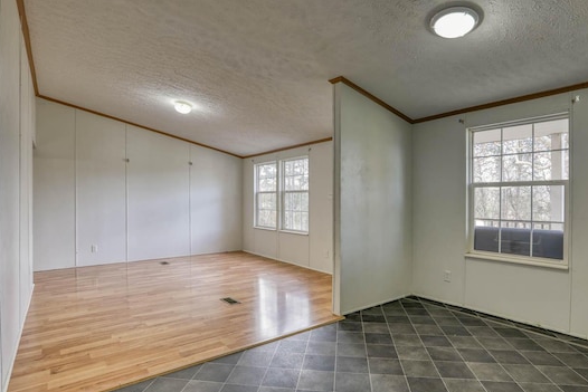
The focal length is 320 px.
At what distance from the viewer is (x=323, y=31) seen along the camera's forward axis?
257cm

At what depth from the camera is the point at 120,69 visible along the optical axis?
3.96 metres

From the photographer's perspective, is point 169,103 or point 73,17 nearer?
point 73,17

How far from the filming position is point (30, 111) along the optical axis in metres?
4.25

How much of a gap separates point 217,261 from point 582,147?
18.9ft

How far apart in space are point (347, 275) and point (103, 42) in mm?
3541

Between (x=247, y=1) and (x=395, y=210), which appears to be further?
(x=395, y=210)

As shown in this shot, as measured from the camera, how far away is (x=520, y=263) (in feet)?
10.5

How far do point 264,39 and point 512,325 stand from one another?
12.0 ft

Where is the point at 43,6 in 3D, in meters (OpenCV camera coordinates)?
(-2.20, -1.66, 2.85)

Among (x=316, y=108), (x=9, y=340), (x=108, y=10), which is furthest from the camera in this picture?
(x=316, y=108)

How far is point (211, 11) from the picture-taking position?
8.27 feet

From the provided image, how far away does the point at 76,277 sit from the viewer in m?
5.03

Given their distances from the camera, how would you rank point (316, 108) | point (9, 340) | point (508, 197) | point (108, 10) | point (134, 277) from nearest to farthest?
1. point (9, 340)
2. point (108, 10)
3. point (508, 197)
4. point (316, 108)
5. point (134, 277)

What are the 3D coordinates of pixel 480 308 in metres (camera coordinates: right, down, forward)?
(2.09, 1.27, 3.50)

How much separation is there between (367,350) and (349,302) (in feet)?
2.77

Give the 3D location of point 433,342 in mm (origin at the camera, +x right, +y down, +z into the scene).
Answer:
(1232, 1295, 2760)

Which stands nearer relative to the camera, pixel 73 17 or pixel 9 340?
pixel 9 340

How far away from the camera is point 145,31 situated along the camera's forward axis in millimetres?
2996

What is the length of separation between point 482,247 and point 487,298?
56cm

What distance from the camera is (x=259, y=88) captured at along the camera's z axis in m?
3.87

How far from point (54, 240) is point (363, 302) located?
17.6 ft

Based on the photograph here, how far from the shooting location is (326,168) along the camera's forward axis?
552 cm
